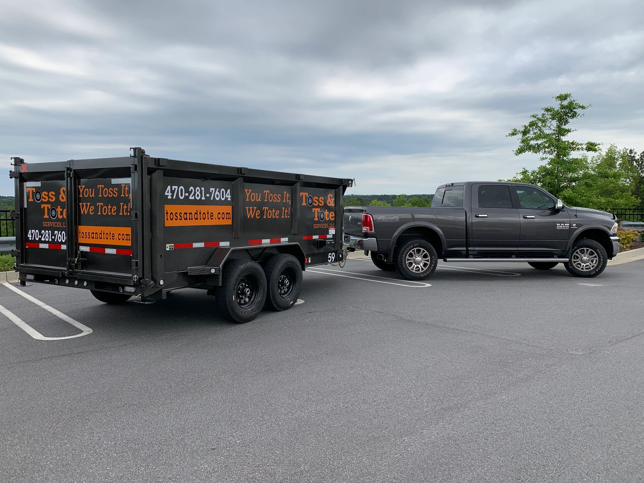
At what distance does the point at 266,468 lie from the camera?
10.5 feet

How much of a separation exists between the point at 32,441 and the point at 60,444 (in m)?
0.22

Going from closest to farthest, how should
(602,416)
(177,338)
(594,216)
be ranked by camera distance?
1. (602,416)
2. (177,338)
3. (594,216)

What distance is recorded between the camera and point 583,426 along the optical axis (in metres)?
3.83

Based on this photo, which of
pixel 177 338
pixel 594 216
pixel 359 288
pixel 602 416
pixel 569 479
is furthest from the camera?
pixel 594 216

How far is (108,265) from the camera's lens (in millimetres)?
6312

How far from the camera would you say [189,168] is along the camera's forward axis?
6262 millimetres

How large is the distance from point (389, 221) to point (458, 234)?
174 centimetres

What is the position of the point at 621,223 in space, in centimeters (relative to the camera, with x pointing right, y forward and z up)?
(1330, 2197, 80)

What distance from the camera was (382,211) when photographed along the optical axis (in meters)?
11.2

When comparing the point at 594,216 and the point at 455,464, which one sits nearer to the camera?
the point at 455,464

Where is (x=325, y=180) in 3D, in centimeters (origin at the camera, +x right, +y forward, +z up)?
(7, 896, 109)

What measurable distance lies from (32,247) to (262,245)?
3.27 m

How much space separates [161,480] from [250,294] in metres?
4.38

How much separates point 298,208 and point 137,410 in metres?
4.86

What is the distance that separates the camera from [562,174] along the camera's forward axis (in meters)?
22.6

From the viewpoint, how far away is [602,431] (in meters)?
3.74

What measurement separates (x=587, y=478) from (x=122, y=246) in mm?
5318

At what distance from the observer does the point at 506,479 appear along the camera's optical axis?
3.09 meters

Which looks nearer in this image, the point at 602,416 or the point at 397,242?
the point at 602,416

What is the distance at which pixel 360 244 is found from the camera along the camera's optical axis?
11.2m

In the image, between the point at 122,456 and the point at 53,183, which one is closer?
the point at 122,456

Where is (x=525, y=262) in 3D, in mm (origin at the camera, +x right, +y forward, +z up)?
(6170, 15055, -646)
